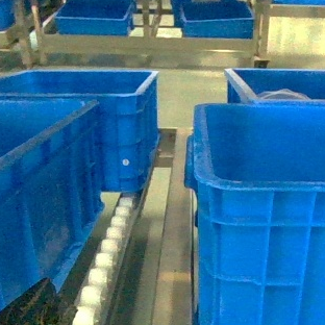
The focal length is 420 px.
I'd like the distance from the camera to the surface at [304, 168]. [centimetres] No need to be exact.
61
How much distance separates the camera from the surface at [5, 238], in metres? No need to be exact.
0.33
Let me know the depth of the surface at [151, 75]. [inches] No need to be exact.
35
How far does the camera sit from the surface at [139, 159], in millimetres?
706
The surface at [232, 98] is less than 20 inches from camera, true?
Nope.
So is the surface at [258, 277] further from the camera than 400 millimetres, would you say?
Nope.
